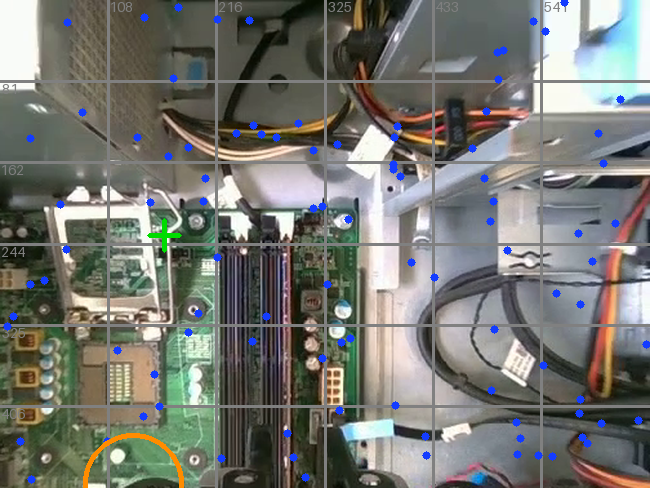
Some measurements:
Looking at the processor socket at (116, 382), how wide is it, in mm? Around 40mm.
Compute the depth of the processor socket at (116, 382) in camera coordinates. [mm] Around 255mm.
